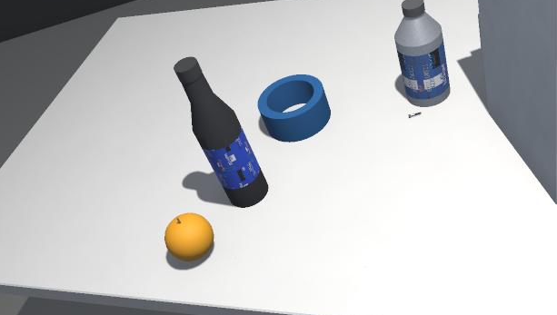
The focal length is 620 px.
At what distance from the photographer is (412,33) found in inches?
33.34

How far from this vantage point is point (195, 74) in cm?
75.3

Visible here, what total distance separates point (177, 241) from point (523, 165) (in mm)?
453

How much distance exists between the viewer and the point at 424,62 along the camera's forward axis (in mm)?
865

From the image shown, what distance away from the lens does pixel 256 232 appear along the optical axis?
0.843 meters

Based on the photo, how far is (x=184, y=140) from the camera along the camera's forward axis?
104.3cm

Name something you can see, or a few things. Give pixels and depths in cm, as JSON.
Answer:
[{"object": "bottle", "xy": [222, 138], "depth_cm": 79.8}]

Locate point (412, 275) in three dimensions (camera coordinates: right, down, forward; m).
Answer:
(0.157, 0.138, 0.719)

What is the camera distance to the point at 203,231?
0.813 meters

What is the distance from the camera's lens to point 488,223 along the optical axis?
29.09 inches

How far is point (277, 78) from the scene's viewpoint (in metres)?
1.089

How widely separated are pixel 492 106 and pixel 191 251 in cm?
44.7

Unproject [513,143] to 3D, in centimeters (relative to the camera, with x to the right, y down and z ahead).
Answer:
(30.7, -1.8, 80.7)
